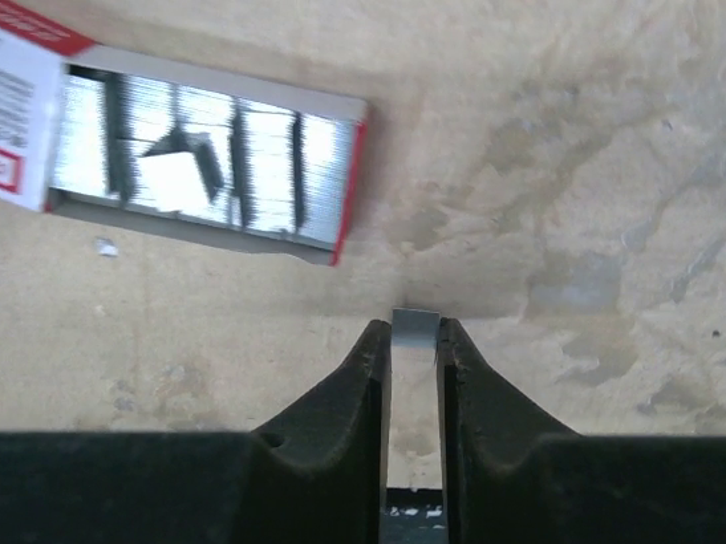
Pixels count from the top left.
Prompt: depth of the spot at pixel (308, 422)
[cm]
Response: 8.3 centimeters.

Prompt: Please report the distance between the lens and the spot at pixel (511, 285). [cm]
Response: 14.9 centimeters.

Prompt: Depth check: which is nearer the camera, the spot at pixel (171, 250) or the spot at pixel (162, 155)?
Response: The spot at pixel (162, 155).

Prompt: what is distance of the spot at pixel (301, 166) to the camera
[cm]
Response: 12.4 centimeters.

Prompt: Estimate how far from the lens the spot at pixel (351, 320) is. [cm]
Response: 16.1 centimeters.

